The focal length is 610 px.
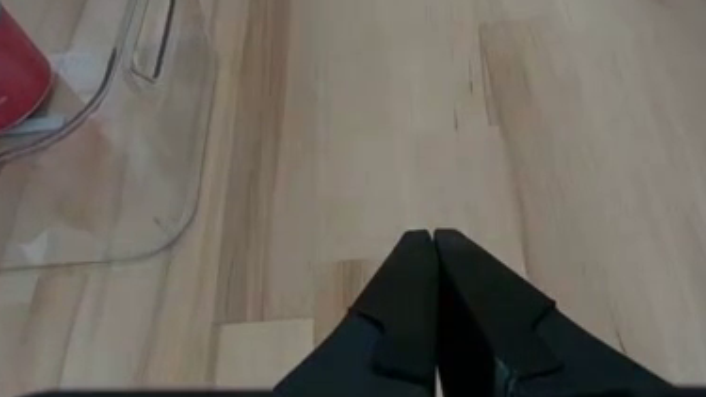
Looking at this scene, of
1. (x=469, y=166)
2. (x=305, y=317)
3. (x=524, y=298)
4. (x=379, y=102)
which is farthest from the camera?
(x=379, y=102)

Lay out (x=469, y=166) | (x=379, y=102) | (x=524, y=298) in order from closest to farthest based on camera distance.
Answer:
(x=524, y=298) → (x=469, y=166) → (x=379, y=102)

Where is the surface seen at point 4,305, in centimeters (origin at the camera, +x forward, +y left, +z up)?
(29.8, 16.6, -5.1)

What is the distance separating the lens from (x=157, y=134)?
0.337 m

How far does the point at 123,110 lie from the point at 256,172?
0.099 metres

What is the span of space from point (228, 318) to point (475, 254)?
202 millimetres

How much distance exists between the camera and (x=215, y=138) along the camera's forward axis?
0.329m

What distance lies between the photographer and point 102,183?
12.83 inches

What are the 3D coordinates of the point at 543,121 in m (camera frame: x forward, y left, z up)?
(0.300, -0.095, 0.039)

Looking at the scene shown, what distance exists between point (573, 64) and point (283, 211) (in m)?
0.169

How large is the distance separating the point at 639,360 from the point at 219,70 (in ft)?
0.858

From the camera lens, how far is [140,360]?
0.272 meters

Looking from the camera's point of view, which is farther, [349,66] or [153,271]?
[349,66]

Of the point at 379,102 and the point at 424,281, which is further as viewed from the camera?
the point at 379,102

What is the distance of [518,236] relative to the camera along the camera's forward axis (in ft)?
0.891

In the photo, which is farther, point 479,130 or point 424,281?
point 479,130

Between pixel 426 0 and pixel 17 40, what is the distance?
23.2cm

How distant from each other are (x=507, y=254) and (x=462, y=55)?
0.121 meters

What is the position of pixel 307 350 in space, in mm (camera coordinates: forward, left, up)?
(262, 19, -64)

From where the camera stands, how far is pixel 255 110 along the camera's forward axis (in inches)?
13.18

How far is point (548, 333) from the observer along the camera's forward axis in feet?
0.222

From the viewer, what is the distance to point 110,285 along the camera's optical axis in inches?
11.59

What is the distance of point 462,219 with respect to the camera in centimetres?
28.1
